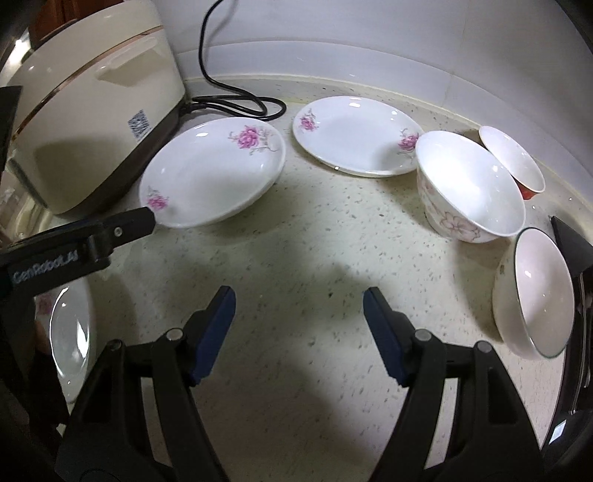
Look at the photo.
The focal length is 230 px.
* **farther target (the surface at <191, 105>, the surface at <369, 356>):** the surface at <191, 105>
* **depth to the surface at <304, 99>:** 29.1 centimeters
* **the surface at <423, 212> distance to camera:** 18.6 centimeters
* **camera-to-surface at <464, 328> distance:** 13.0 centimeters
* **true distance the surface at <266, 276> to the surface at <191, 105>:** 27.0 centimeters
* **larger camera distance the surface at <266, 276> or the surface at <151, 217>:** the surface at <266, 276>
